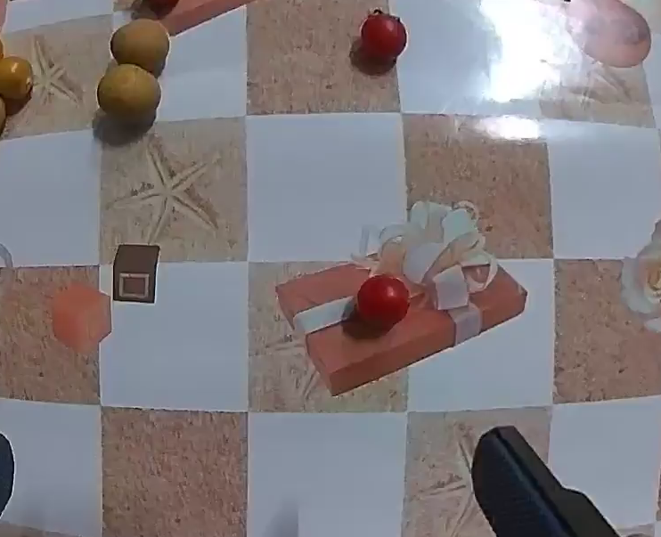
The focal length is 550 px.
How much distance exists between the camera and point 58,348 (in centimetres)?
22.3

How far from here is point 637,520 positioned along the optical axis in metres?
0.219

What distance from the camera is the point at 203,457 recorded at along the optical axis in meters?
0.221

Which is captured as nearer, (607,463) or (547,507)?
(547,507)

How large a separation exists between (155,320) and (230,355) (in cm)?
3.6

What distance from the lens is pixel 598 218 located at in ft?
0.755

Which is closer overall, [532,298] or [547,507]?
[547,507]

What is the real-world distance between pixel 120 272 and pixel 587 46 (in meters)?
0.247

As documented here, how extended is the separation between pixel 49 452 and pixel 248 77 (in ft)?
0.642

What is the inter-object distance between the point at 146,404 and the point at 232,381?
0.131 ft

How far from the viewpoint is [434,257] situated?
0.749 ft

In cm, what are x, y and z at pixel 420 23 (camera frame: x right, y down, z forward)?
(4.5, -11.2, 23.5)

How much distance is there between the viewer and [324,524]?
218 mm

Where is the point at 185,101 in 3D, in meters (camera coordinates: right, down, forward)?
(-0.063, -0.075, 0.231)

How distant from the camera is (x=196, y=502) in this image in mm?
219

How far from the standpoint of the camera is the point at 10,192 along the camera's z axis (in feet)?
0.744

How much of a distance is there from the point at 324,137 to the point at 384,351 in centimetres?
9.3

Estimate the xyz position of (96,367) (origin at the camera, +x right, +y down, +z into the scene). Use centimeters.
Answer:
(-10.2, 4.4, 22.3)

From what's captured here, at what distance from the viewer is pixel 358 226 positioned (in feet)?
0.749

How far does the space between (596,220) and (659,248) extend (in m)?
0.039

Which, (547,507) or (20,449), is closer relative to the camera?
(547,507)
